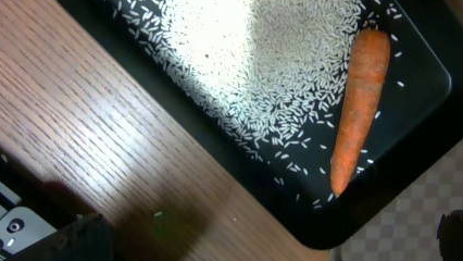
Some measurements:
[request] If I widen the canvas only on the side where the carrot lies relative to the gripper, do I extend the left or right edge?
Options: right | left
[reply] right
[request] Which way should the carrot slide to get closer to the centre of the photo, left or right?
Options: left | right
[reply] left
